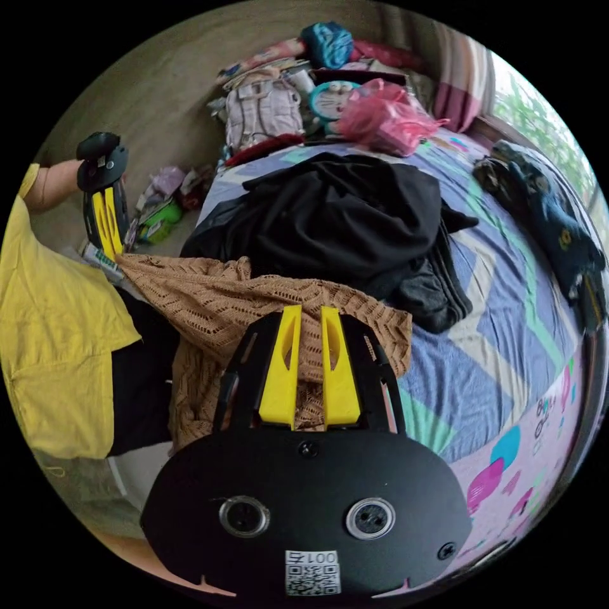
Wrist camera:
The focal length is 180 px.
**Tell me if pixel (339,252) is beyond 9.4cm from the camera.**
Yes

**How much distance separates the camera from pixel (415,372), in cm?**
Around 23.3cm.

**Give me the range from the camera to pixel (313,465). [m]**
Around 0.039m.

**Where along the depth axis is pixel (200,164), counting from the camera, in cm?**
139.7cm.

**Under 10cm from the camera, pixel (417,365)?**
No

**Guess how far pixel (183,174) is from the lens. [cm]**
The camera is 136.3cm from pixel (183,174).

